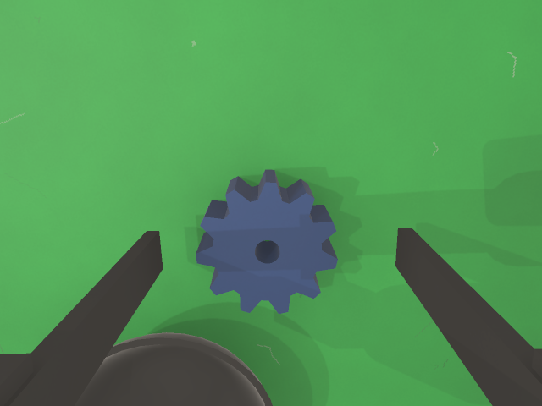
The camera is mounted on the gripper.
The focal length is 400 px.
Checking the surface at (143, 359) against the gear near (267, 260), the one nearer my gripper is the gear near (267, 260).
The lateral offset of the surface at (468, 121) from the gripper fingertips is 0.077 m right.
Distance from the claw tips to the surface at (387, 394) is estimated at 0.106 m.
The forward offset of the surface at (468, 121) from the gripper's fingertips along the gripper's axis is 0.020 m.
In the wrist camera image, the vertical offset of the surface at (468, 121) from the gripper's pointing line is 0.047 m up.
